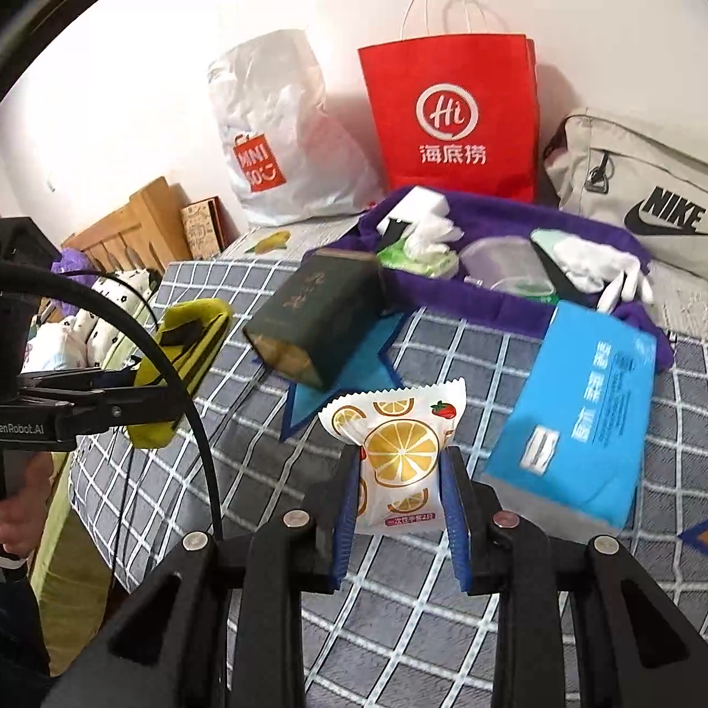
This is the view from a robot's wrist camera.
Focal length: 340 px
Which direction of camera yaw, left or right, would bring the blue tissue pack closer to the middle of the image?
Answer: right
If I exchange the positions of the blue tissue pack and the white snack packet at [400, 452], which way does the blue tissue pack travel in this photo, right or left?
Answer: left
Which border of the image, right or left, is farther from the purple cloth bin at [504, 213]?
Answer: left
